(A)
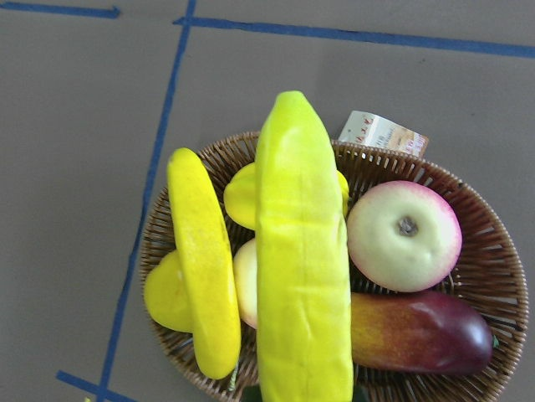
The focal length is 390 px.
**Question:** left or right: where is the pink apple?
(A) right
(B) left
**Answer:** (A)

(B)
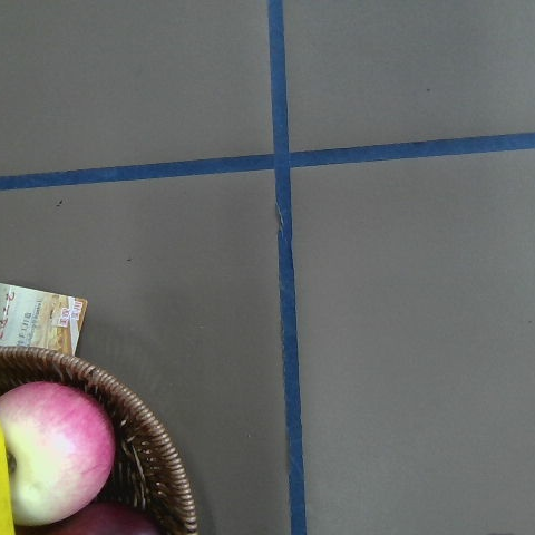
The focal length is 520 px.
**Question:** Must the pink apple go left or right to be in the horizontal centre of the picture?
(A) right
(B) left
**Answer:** (A)

